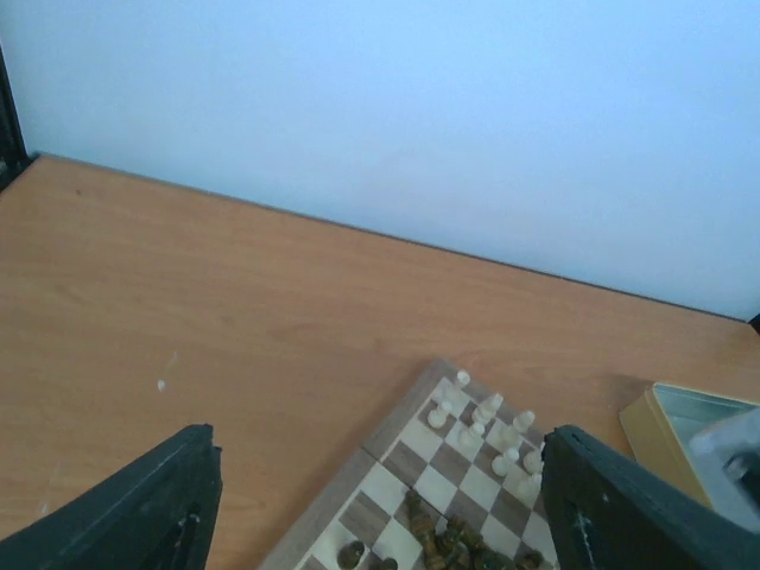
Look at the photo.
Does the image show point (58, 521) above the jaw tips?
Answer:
No.
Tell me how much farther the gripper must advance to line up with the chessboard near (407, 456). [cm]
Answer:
Roughly 22.3 cm.
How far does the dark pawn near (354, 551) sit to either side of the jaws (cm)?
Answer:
1.8 cm left.
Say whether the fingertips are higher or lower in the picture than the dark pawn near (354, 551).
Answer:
Higher.
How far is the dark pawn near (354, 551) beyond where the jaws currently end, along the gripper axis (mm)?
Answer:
Roughly 137 mm.
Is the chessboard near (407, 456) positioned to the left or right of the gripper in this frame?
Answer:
Right.
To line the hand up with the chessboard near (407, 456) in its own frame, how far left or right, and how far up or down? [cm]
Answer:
2.3 cm right, 22.2 cm down.
